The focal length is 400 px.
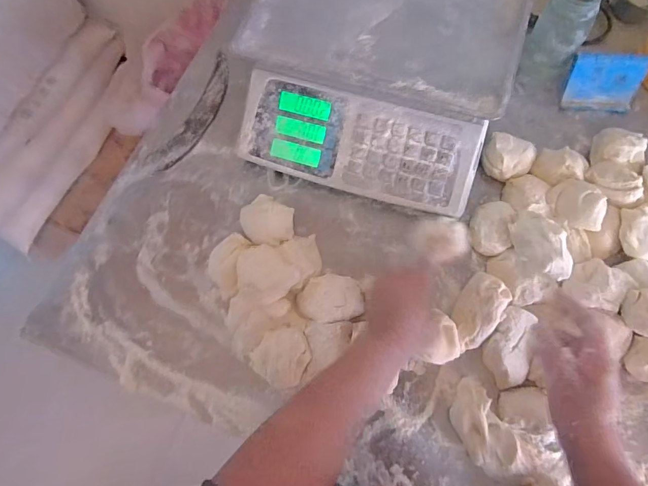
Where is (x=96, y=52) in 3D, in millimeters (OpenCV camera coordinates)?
(-742, -633, 1375)

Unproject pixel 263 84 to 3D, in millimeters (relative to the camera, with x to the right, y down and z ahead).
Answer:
(-77, -210, 524)

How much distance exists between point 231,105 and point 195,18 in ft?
1.876

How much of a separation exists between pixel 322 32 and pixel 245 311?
0.359 meters

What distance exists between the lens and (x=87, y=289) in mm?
560

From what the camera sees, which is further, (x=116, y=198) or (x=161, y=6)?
(x=161, y=6)

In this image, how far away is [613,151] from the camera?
479mm

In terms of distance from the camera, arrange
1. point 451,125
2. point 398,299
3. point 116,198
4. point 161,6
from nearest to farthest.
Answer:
point 398,299 → point 451,125 → point 116,198 → point 161,6

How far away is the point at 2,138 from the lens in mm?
1247

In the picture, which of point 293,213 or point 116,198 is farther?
point 116,198

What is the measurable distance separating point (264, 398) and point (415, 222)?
0.279 meters

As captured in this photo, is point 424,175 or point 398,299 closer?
point 398,299

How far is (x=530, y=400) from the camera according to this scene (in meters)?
0.424

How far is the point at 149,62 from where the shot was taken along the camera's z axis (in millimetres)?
928

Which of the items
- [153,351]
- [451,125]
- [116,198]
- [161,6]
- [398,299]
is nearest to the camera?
[398,299]

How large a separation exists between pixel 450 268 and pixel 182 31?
894mm

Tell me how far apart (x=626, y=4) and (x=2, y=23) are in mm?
1431

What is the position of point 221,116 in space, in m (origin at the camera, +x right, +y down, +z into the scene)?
(-0.148, -0.189, 0.601)

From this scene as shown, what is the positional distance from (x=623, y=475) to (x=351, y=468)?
26.4 cm

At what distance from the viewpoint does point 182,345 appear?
51.9 cm

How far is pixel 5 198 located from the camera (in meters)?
1.329

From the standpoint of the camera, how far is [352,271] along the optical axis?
0.521 metres

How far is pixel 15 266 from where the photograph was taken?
60.53 inches
